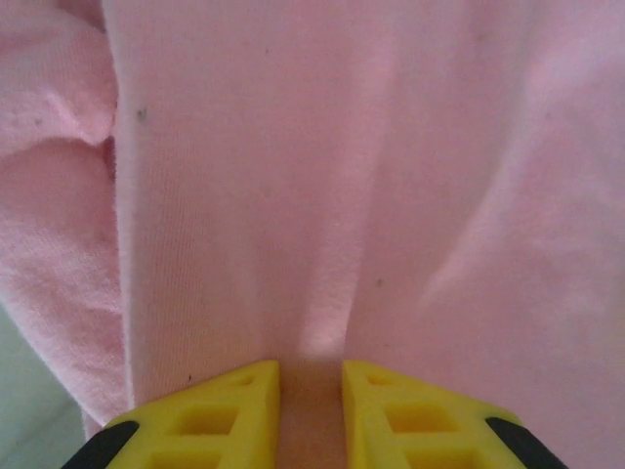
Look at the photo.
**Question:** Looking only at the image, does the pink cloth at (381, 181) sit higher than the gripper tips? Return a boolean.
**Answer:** True

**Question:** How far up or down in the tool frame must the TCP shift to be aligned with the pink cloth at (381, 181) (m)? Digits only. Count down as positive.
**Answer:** -0.039

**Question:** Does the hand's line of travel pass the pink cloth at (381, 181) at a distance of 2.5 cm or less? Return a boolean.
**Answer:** False

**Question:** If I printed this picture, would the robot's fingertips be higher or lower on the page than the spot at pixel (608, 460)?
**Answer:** Higher

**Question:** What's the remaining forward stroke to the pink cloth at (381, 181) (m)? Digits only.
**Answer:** 0.034

